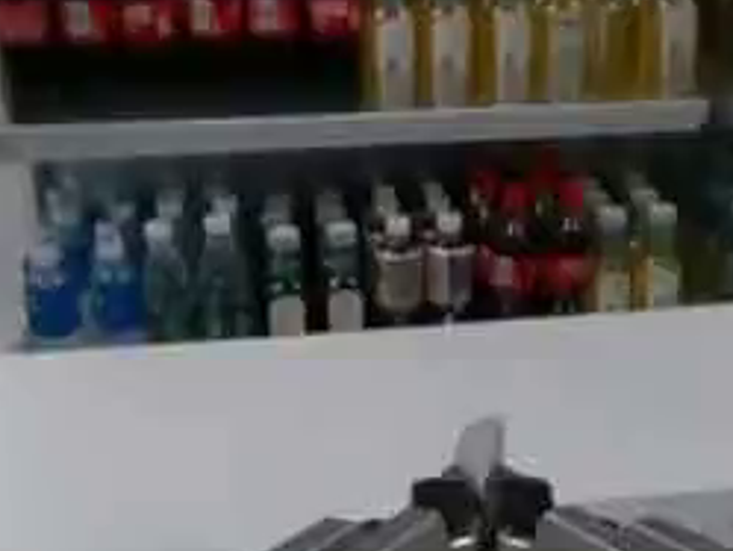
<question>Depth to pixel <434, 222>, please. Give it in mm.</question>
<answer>1268 mm.</answer>
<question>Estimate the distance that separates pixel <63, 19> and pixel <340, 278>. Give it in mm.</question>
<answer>452 mm.</answer>
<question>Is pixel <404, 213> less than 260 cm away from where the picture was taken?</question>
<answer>Yep.</answer>
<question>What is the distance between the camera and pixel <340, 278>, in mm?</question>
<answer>1260 mm.</answer>
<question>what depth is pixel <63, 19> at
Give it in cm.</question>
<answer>112 cm.</answer>
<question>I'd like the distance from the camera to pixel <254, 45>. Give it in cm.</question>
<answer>116 cm.</answer>
